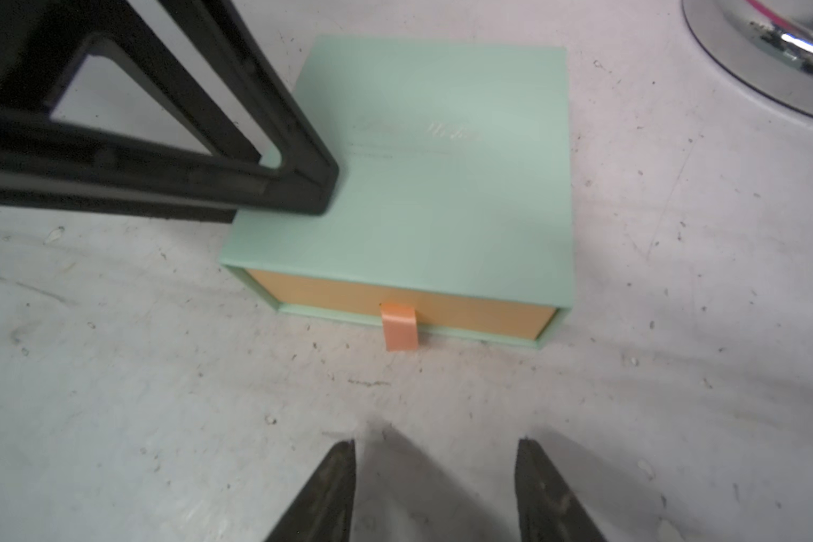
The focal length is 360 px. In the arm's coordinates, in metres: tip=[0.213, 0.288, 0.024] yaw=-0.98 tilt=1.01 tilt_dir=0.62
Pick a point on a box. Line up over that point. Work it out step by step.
Box: at (444, 233)
Going straight down, the gripper lands at: (442, 462)
Error right in the picture ~ 0.001 m
Error up in the picture ~ 0.051 m
Picture right, in the arm's axes = (cos(yaw), sin(yaw)) = (cos(-0.98), sin(-0.98)) = (0.557, -0.830)
Picture up, in the arm's axes = (-sin(yaw), cos(yaw)) = (0.830, 0.557)
Move = error right * picture right + error up * picture up = 0.001 * (0.557, -0.830) + 0.051 * (0.830, 0.557) = (0.043, 0.028) m
Target = tip + move = (0.213, 0.288) + (0.043, 0.028) = (0.256, 0.316) m
Distance to move = sqrt(0.043**2 + 0.028**2) = 0.051 m
Lined up already (within 0.02 m)? 0.051 >= 0.02, so no
